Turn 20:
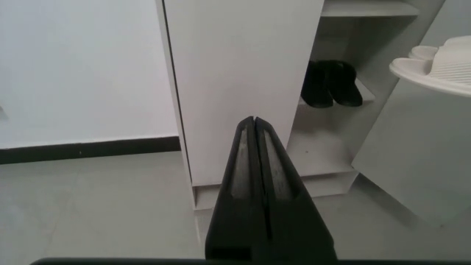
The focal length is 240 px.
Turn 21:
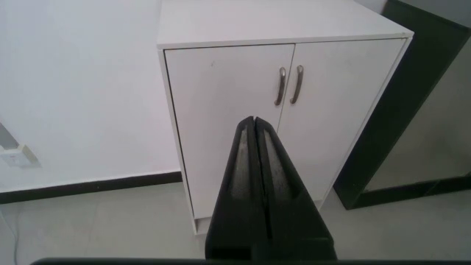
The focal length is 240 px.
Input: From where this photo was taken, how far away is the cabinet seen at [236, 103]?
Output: Roughly 0.546 m.
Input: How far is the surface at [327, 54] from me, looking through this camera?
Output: 0.508 m.
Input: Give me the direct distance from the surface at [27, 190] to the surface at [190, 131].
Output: 0.964 m
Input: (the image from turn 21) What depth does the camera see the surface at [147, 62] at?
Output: The surface at [147, 62] sits about 0.755 m away.
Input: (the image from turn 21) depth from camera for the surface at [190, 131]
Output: It's 0.571 m away.
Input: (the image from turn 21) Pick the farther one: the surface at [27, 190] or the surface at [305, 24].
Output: The surface at [27, 190], by depth.
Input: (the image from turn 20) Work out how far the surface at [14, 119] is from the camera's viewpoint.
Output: The surface at [14, 119] sits about 0.795 m away.
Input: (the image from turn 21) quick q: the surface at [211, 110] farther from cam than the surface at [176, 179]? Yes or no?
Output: No.
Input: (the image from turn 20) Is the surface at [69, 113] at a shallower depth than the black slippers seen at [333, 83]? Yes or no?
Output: No.
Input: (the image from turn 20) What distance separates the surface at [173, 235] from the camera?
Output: Around 0.746 m.
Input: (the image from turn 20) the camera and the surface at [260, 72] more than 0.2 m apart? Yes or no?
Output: Yes.
